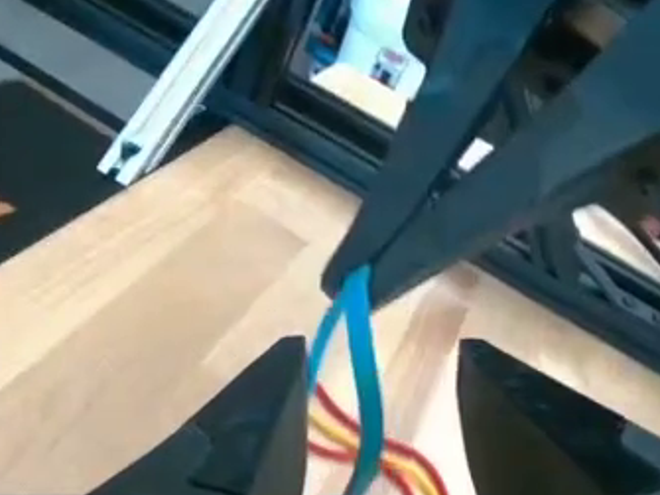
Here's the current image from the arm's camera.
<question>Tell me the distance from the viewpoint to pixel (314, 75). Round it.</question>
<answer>Approximately 20 in.</answer>
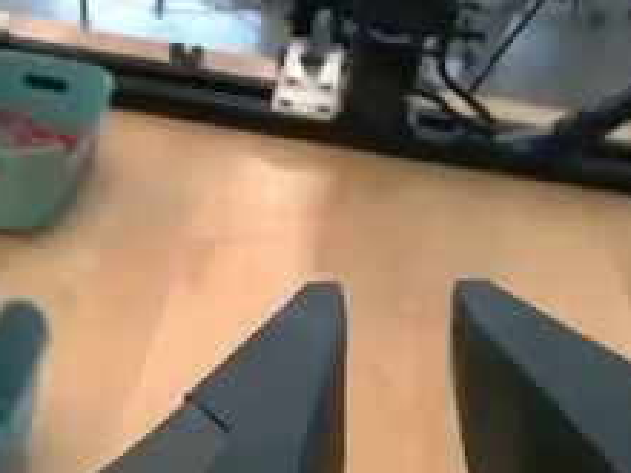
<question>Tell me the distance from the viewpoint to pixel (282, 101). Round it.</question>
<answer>Approximately 29 in.</answer>
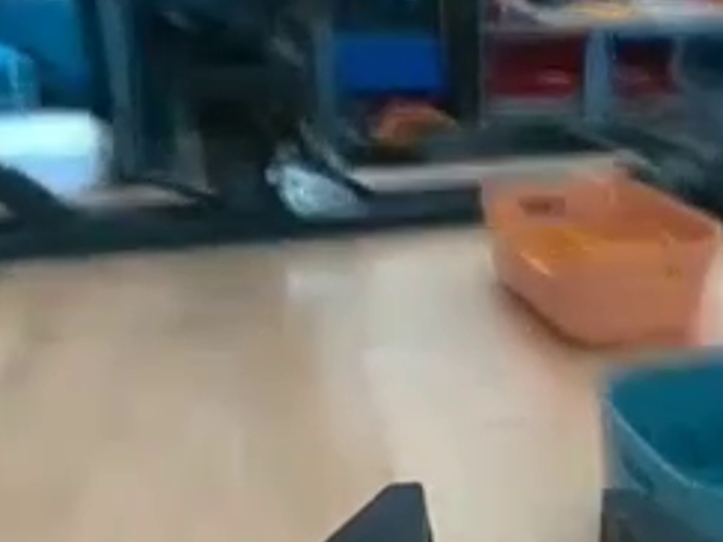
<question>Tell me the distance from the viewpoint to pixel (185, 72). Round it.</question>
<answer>Approximately 27 in.</answer>
